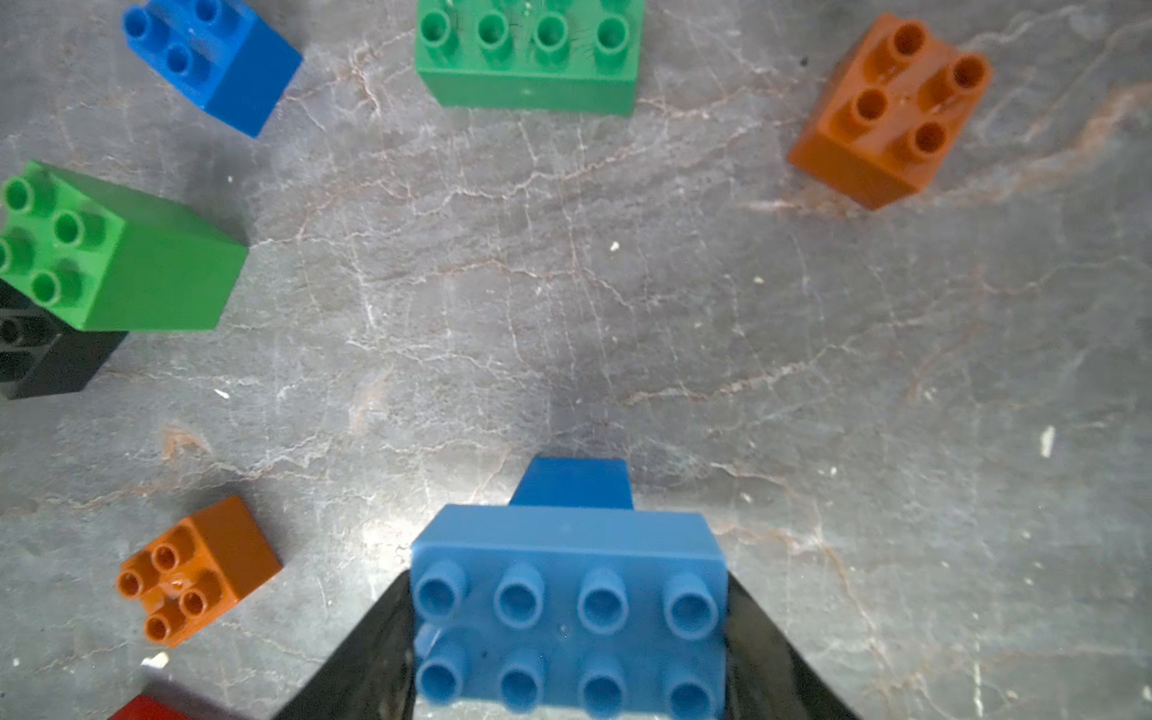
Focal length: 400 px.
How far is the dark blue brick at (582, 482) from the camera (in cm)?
12.1
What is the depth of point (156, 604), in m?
0.13
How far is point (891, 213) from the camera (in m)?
0.12
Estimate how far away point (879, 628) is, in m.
0.13
